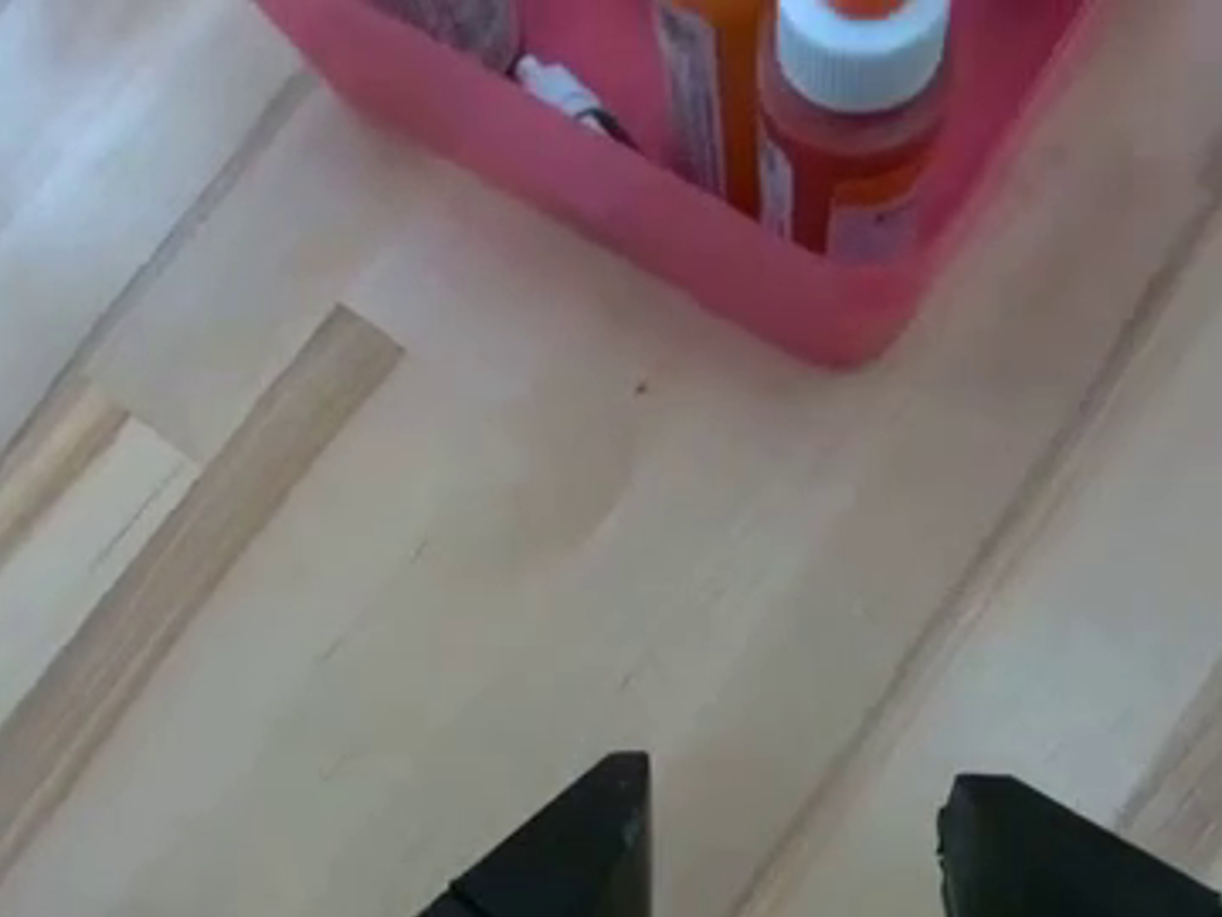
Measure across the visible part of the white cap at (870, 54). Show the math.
True size ≈ 2.5 cm
Endpoints: (779, 54), (941, 54)
Size in the image = 941 - 779 = 162 px
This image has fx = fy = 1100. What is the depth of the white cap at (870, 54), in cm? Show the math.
Distance from the camera = focal length * true size / size in the image = 1100 * 2.5 / 162 = 17.0 cm
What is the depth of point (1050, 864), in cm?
8.2
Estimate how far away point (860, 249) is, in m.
0.212
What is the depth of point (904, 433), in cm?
25.5
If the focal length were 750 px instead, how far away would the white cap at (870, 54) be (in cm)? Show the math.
Distance from the camera = focal length * true size / size in the image = 750 * 2.5 / 162 = 11.6 cm
